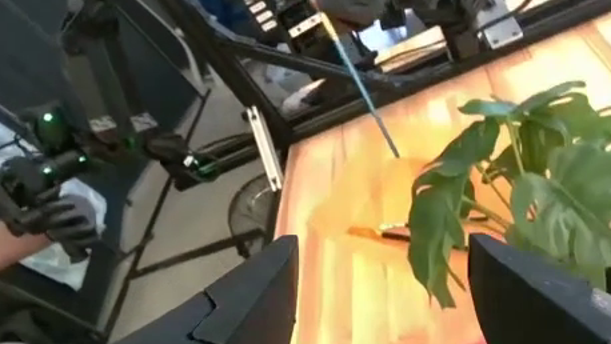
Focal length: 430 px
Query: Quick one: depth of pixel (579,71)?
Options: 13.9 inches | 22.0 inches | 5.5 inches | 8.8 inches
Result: 22.0 inches
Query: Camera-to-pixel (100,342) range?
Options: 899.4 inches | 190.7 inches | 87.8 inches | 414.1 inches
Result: 87.8 inches
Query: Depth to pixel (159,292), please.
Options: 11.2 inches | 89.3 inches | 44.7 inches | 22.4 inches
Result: 89.3 inches
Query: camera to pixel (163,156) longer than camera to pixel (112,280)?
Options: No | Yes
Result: No
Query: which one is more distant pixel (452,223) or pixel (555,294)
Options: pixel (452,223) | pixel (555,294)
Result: pixel (452,223)
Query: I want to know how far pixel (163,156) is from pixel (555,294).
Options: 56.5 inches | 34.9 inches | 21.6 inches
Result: 34.9 inches
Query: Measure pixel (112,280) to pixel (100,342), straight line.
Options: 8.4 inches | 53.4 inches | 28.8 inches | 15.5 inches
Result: 15.5 inches
